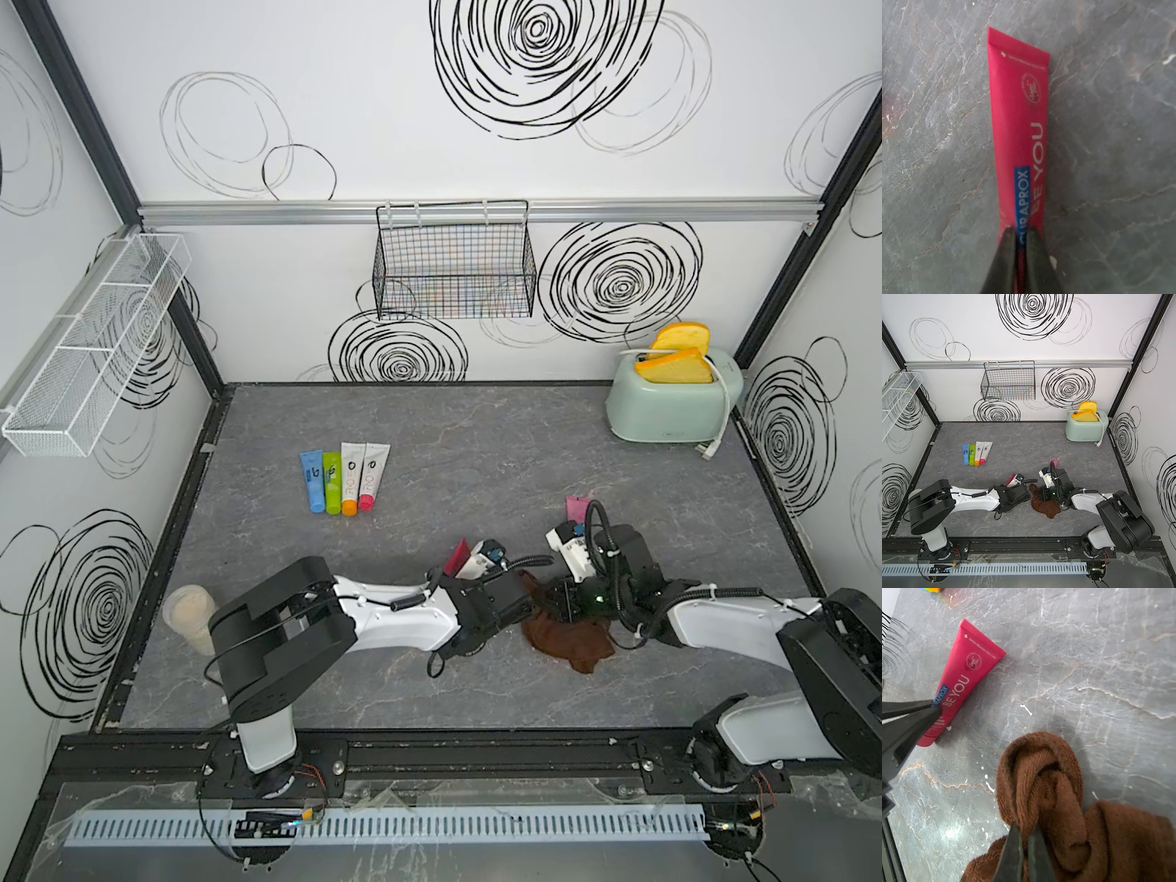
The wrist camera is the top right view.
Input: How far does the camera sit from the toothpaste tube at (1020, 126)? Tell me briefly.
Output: It's 91 mm away.
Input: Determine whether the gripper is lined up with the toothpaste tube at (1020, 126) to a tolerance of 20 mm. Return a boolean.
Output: false
